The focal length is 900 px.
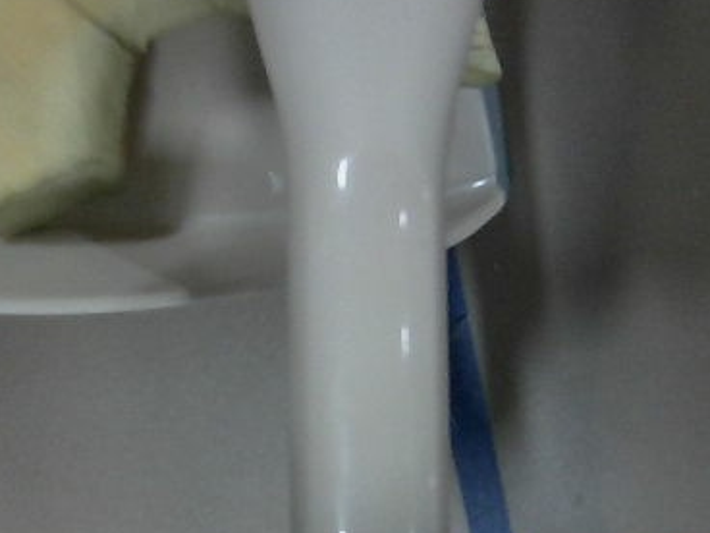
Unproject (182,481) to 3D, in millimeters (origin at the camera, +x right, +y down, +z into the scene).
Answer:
(-45, 56, 227)

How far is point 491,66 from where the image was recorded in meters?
0.183

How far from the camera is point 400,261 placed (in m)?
0.116

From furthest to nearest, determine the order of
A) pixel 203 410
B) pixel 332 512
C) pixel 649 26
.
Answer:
pixel 203 410
pixel 649 26
pixel 332 512

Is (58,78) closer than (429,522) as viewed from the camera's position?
No

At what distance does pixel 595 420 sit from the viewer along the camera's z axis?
20.4 cm

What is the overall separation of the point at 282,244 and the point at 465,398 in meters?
0.056

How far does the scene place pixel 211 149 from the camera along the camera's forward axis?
20.4 cm

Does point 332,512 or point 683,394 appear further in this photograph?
point 683,394

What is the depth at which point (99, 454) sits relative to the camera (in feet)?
0.753

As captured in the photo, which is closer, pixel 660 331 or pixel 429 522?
pixel 429 522

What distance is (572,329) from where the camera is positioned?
201 mm

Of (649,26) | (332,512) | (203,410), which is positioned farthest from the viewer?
(203,410)

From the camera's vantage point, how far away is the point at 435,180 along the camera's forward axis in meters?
0.119

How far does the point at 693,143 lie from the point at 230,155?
9.8cm

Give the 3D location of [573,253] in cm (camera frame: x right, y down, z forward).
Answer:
(4.7, -0.3, 19.7)

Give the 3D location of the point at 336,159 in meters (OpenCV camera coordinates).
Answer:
(-0.002, -0.014, 0.117)

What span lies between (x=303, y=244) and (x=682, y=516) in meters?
0.132

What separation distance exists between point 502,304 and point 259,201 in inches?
2.33

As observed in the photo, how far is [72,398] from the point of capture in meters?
0.227

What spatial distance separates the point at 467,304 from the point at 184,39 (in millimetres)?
87

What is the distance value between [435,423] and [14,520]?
16.9cm

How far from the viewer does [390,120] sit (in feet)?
0.382
